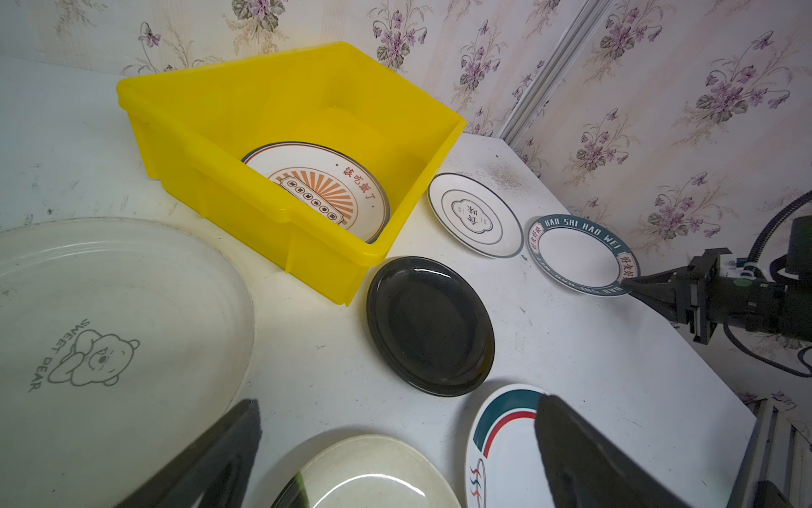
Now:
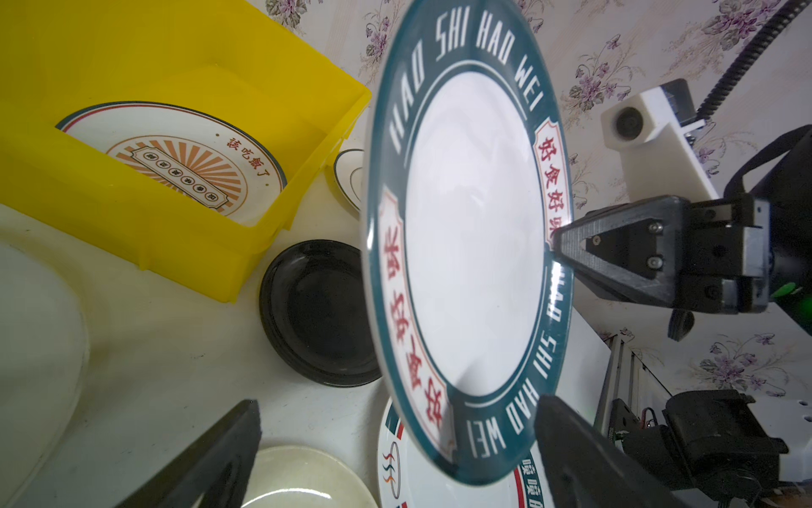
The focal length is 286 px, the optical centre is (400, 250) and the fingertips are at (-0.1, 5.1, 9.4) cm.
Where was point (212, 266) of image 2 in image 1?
[337, 274]
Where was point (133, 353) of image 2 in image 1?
[280, 336]
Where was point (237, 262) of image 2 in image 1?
[355, 272]
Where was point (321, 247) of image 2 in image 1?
[418, 263]
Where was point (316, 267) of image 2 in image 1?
[413, 281]
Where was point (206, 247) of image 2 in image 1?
[336, 258]
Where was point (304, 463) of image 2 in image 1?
[399, 456]
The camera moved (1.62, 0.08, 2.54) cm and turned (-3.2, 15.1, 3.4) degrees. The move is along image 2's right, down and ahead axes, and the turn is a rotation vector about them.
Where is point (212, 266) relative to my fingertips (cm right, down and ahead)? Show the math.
Same point in image 1: (337, 274)
Lens distortion: small
Without the rotation = (337, 274) rotated by (3.2, -15.1, -3.4) degrees = (253, 266)
Parallax in x = 253 - 212 = 41 px
Pixels from centre = 253 - 400 = -147 px
Depth = (focal length · move right - pixels from centre · move ahead) / parallax = (286 · 1.62 - (-147) · 2.54) / 41 = (463.32 - (-373.38)) / 41 = 836.7 / 41 = 20.4 cm
Right of the camera = (x - centre x) · depth / focal length = (212 - 400) · 20.4 / 286 = -13.4 cm
Down from the camera = (y - centre y) · depth / focal length = (266 - 250) · 20.4 / 286 = 1.1 cm
Offset = (right, down, depth) - fingertips = (-13.4, 1.1, 20.4) - (-0.1, 5.1, 9.4) = (-13.3, -4.0, 11.0) cm
Between the fingers? no
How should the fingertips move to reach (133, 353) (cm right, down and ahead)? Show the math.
Same point in image 1: (280, 336)
Lens distortion: small
Without the rotation = (280, 336) rotated by (3.2, -15.1, -3.4) degrees = (187, 342)
Parallax in x = 187 - 133 = 54 px
Pixels from centre = 187 - 400 = -213 px
Depth = (focal length · move right - pixels from centre · move ahead) / parallax = (286 · 1.62 - (-213) · 2.54) / 54 = (463.32 - (-541.02)) / 54 = 1004.34 / 54 = 18.6 cm
Right of the camera ≈ -17.4 cm
Down from the camera ≈ 6.2 cm
Offset = (right, down, depth) - fingertips = (-17.4, 6.2, 18.6) - (-0.1, 5.1, 9.4) = (-17.3, 1.1, 9.2) cm
Between the fingers? no
